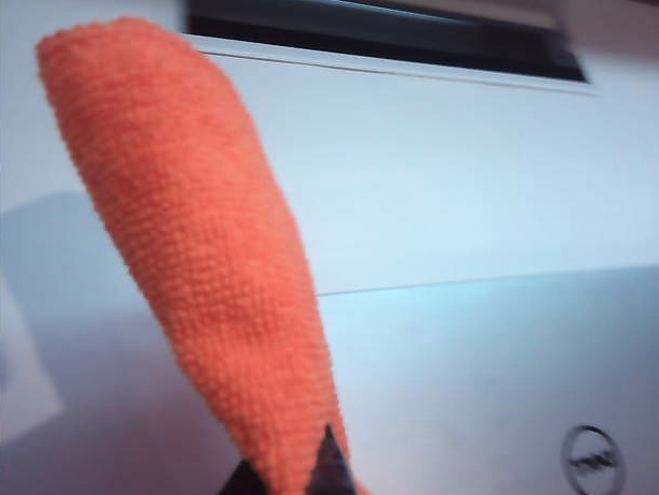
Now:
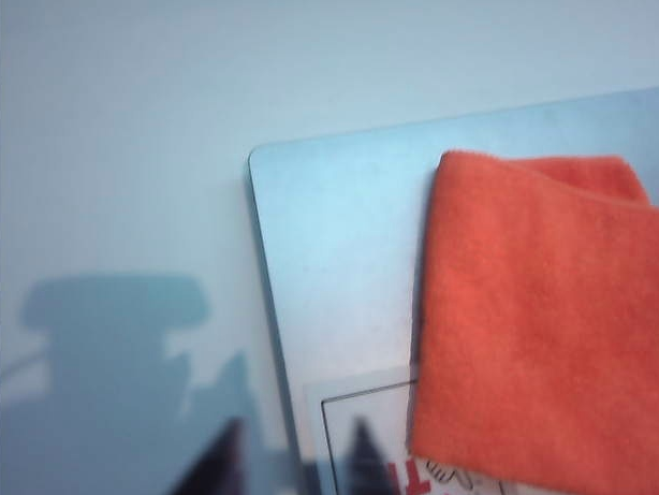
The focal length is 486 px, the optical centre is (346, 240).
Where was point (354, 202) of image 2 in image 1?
[404, 360]
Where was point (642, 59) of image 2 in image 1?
[608, 235]
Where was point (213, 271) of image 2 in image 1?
hidden
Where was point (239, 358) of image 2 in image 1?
out of view
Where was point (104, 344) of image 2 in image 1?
out of view
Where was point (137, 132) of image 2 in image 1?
hidden
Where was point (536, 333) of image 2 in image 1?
out of view
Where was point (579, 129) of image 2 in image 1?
[580, 299]
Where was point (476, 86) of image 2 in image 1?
[487, 245]
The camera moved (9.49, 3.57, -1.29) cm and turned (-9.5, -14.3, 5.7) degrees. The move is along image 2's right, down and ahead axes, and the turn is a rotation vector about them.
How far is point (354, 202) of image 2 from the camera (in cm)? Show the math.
Match in image 1: (404, 360)
Lens distortion: small
Corrected for the turn = (404, 360) rotated by (9.5, 14.3, -5.7) degrees = (539, 269)
Parallax in x = 539 - 354 = 185 px
Pixels from centre = 539 - 346 = 193 px
Depth = (focal length * move right - pixels from centre * move ahead) / parallax = (486 * 9.49 - 193 * (-1.29)) / 185 = (4612.14 - (-248.97)) / 185 = 4861.11 / 185 = 26.3 cm
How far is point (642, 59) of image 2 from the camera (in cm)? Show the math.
Match in image 1: (608, 235)
Lens distortion: small
Corrected for the turn = (608, 235) rotated by (9.5, 14.3, -5.7) degrees = (796, 105)
Parallax in x = 796 - 642 = 154 px
Pixels from centre = 796 - 346 = 450 px
Depth = (focal length * move right - pixels from centre * move ahead) / parallax = (486 * 9.49 - 450 * (-1.29)) / 154 = (4612.14 - (-580.5)) / 154 = 5192.64 / 154 = 33.7 cm
